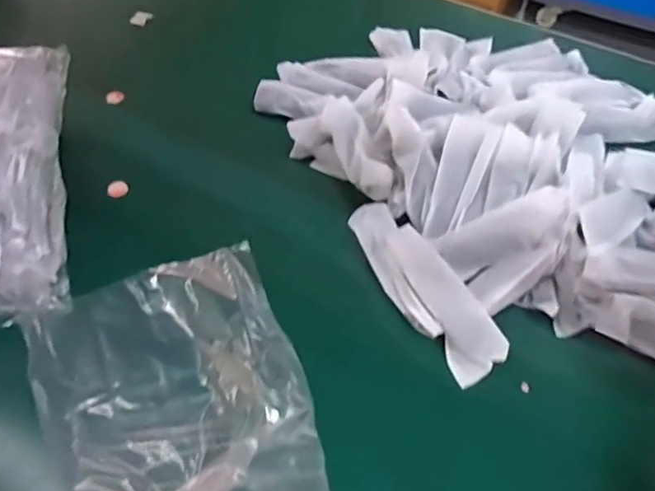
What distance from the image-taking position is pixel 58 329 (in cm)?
50.4

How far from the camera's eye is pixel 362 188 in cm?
60.5

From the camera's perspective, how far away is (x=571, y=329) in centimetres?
54.1

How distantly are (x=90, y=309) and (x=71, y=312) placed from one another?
0.061 ft

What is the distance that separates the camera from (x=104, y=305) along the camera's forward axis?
0.529 metres

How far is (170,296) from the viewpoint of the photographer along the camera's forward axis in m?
0.534

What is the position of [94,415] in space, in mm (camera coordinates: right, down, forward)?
(-212, 154, 461)

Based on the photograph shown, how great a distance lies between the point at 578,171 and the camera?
58.5 cm

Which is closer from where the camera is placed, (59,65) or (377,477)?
(59,65)

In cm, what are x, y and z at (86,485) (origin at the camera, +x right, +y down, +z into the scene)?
(-20.1, 20.0, 42.1)

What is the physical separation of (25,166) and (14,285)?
116 millimetres

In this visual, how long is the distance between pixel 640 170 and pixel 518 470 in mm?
356

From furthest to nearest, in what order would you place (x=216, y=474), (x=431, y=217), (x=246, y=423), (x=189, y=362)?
(x=431, y=217) → (x=189, y=362) → (x=246, y=423) → (x=216, y=474)

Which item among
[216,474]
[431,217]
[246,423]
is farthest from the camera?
[431,217]

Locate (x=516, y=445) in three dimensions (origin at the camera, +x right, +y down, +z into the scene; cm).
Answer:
(21.5, 23.1, 63.5)

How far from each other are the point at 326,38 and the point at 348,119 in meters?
0.289

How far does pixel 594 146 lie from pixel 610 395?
277mm

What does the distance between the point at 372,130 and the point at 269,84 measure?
15.1 cm

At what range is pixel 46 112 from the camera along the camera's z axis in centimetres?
57.1

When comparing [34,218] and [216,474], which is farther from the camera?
[34,218]

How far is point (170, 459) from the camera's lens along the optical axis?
44.1 centimetres

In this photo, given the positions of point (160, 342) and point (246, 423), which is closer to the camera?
point (246, 423)

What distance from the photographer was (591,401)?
59.1cm
